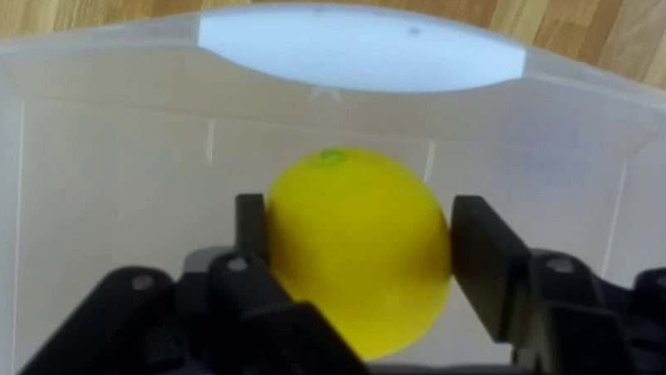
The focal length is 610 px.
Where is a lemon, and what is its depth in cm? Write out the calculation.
Pixel: (357, 231)
Endpoints: (281, 173), (440, 311)
Size in pixels = sqrt((440 - 281)^2 + (311 - 173)^2) = 211 px
Real size ≈ 5.5 cm
Depth = focal length * real size / size in pixels = 610 * 5.5 / 211 = 15.9 cm
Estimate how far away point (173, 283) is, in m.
0.12
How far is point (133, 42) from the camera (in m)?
0.15
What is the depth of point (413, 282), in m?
0.15
